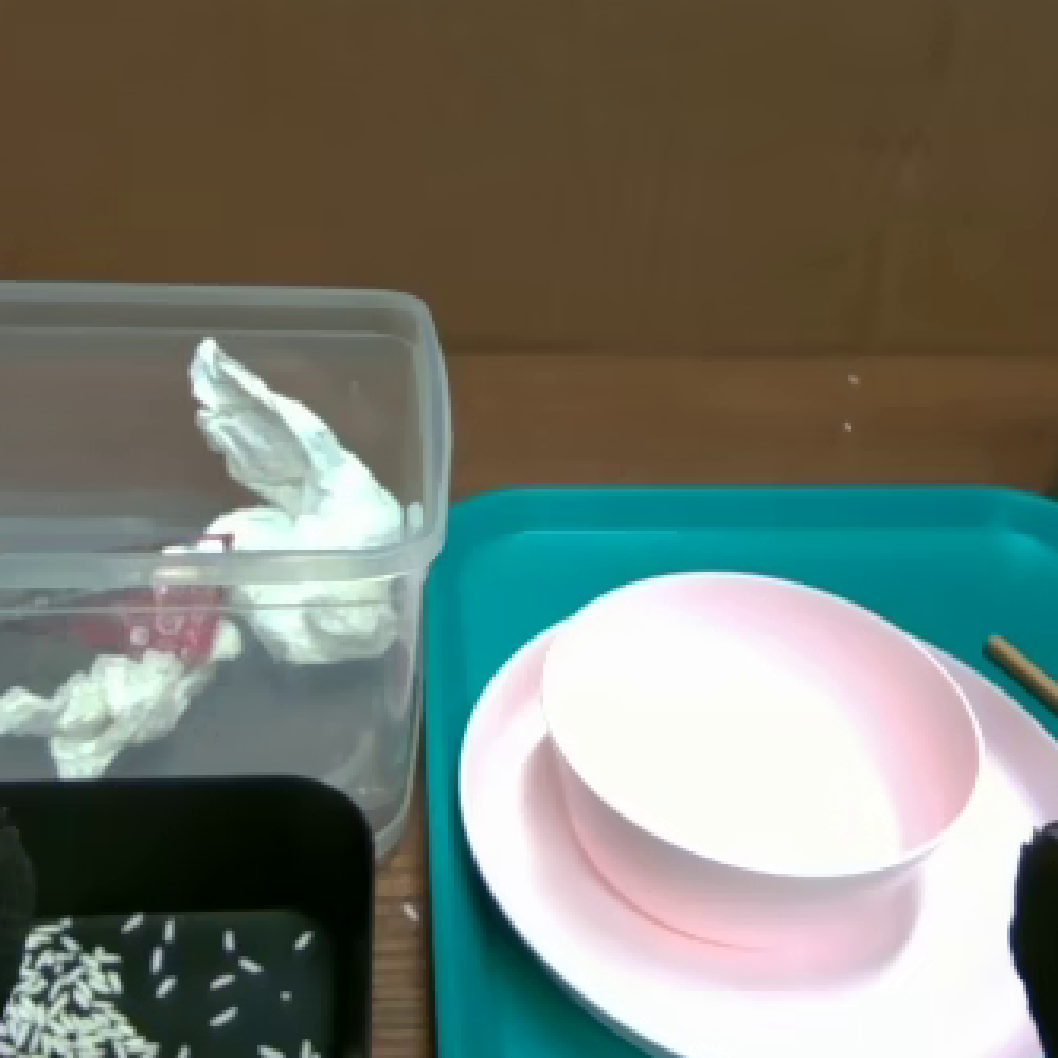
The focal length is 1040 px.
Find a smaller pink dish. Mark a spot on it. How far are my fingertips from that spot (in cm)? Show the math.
Where the fingertips would meet: at (518, 864), depth: about 9.5 cm
Smaller pink dish: at (767, 738), depth: about 32.0 cm
Ahead = object depth - fingertip depth = 32.0 - 9.5 = 22.5 cm
Right of the fingertips: about 7.5 cm
Down from the fingertips: about 4.0 cm
Straight-line distance = sqrt(ahead^2 + right^2 + down^2) = sqrt(22.5^2 + 7.5^2 + 4.0^2) = 24.1 cm
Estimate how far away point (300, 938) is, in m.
0.269
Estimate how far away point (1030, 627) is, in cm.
41.1
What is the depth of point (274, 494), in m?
0.396
